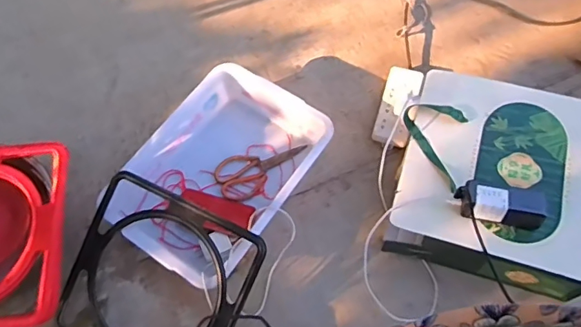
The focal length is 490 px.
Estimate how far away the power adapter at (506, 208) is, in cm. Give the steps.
Opposite edges: (454, 194), (546, 213)
Actual span: about 16.3 cm
Span in pixels = sqrt((546 - 454)^2 + (213 - 194)^2) = 94 px
Distance from the camera = focal length * actual span / span in pixels = 490 * 16.3 / 94 = 85.0 cm
